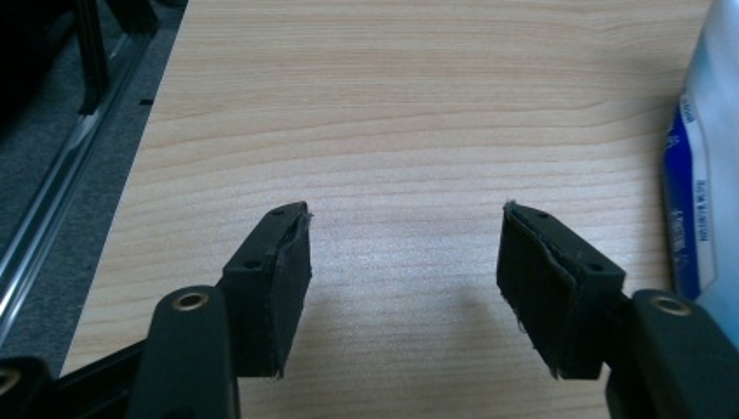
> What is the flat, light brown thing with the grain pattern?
A wooden tabletop
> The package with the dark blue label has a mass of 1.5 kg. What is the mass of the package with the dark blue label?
1.5 kg
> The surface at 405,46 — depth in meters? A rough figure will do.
approx. 0.18 meters
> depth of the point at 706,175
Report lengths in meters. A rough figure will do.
approx. 0.12 meters
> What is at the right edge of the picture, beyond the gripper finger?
A pale blue and white package
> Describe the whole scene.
A black two-fingered gripper is open above a light wood-grain surface, with nothing between its fingers. Part of a pale package with a dark blue label is visible on one side. On the other side, past the edge of the surface, there is a dark grey floor with a shiny metal rail.
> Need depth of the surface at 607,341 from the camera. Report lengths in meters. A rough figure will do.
approx. 0.07 meters
